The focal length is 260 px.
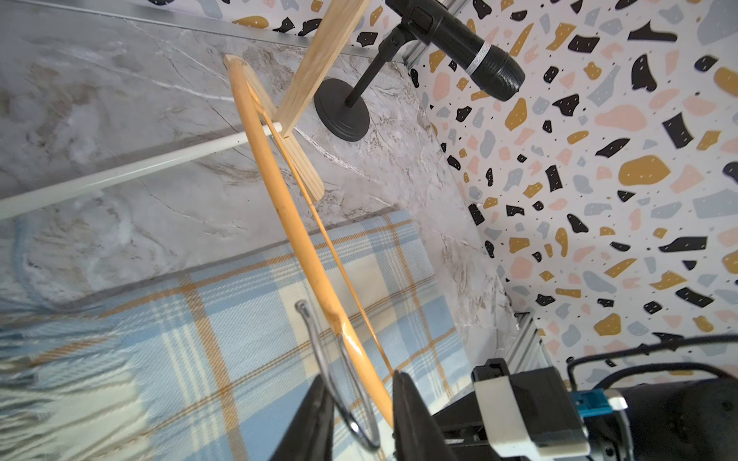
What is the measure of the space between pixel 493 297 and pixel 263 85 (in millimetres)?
622

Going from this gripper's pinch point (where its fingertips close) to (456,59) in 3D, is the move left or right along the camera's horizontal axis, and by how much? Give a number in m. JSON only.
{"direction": "right", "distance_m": 0.119}

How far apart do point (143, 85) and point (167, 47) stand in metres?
0.064

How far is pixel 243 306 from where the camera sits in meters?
0.285

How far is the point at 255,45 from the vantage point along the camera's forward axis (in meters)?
0.399

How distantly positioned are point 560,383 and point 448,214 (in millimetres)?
481

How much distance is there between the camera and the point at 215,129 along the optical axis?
13.00 inches

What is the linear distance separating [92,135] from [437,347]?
1.693 feet

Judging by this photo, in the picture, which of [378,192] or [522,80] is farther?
[378,192]

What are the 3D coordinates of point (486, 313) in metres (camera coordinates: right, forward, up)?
(0.274, 0.583, -0.155)

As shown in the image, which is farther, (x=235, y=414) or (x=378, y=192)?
(x=378, y=192)

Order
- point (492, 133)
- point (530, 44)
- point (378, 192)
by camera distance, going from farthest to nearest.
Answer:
point (492, 133) → point (530, 44) → point (378, 192)

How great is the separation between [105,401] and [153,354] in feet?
0.135

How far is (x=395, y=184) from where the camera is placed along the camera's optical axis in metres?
0.512

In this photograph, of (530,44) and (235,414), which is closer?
(235,414)

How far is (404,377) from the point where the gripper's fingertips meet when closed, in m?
0.017

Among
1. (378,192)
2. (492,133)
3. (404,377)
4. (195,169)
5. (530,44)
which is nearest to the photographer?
(404,377)

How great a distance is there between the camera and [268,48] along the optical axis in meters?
0.411

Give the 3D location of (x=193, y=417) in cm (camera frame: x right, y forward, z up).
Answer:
(-15.8, 23.7, -15.3)

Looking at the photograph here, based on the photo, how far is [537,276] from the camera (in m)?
0.663

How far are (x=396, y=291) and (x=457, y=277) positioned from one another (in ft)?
0.649

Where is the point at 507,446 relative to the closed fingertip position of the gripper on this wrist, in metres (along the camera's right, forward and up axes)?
(0.075, 0.040, -0.051)

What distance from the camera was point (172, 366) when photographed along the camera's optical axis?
0.780 ft

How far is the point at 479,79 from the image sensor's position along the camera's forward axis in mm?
335

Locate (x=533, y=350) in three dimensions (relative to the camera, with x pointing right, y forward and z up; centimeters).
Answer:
(43.2, 66.0, -26.3)

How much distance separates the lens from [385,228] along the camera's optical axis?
43.7 centimetres

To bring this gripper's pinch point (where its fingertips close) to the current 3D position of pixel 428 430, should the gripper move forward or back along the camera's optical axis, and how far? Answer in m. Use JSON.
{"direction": "back", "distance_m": 0.030}
